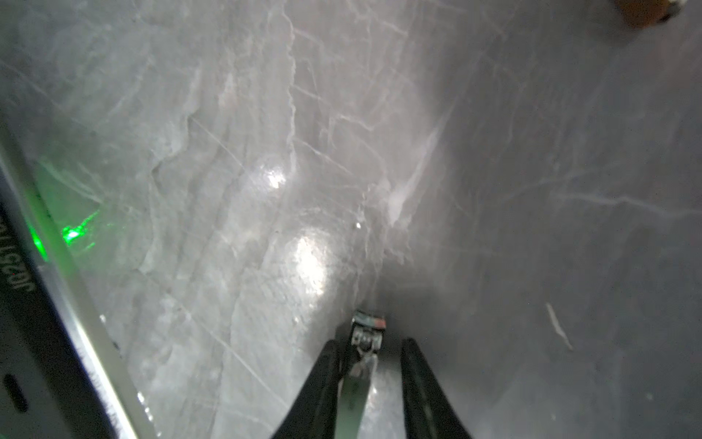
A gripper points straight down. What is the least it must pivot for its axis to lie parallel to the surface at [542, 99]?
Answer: about 90 deg
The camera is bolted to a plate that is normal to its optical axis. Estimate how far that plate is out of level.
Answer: about 8 deg
